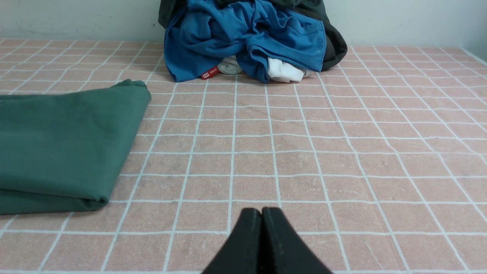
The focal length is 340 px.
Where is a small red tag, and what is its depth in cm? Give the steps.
Position in the image: (209, 73)
Opposite edges: (202, 78), (218, 68)
Size in the image = √((218 − 202)² + (78 − 68)²) = 19 px
Real size ≈ 3.3 cm
Depth = focal length × real size / size in the image = 340 × 3.3 / 19 = 59.1 cm
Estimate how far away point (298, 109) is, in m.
0.51
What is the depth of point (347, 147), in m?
0.42
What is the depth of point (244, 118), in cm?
47.6
